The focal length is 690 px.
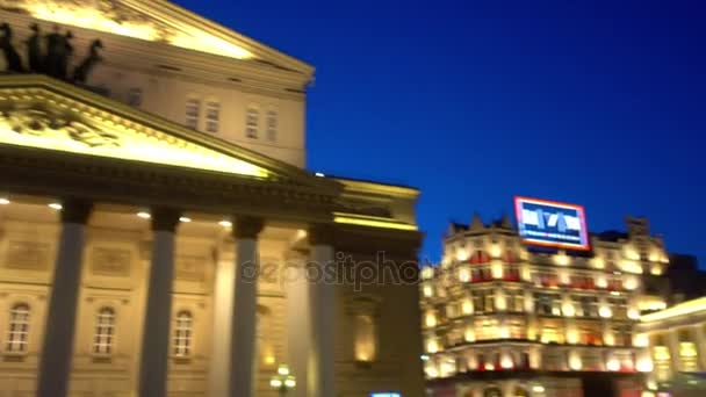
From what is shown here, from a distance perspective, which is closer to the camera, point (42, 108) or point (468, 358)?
point (42, 108)

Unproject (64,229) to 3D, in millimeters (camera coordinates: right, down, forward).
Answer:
(-10695, 1140, 25406)

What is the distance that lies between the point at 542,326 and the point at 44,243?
2146 inches

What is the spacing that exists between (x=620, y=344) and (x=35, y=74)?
218ft

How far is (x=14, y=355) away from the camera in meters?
28.4

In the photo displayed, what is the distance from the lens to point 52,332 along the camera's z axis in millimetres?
23859

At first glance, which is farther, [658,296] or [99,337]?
[658,296]

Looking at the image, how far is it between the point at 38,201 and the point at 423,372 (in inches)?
745

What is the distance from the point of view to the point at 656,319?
72812 millimetres

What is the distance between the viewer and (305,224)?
2964 cm

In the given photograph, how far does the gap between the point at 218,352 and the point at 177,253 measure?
18.7ft

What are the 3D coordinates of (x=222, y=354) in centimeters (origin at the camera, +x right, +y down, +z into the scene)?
(-557, 666, 2925)

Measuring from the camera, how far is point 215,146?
28297 mm

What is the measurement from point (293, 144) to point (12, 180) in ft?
46.5

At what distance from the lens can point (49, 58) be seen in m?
27.3

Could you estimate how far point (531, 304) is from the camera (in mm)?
71875

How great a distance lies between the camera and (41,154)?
25.3 meters

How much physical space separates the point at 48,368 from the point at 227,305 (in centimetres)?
818

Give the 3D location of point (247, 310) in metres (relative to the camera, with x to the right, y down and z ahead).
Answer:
(-4.10, 4.38, 26.77)

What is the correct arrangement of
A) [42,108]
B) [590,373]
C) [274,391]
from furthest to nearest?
[590,373] → [274,391] → [42,108]

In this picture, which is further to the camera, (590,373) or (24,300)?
(590,373)

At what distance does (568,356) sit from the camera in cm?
7125

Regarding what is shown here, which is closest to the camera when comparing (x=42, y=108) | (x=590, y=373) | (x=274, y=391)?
(x=42, y=108)
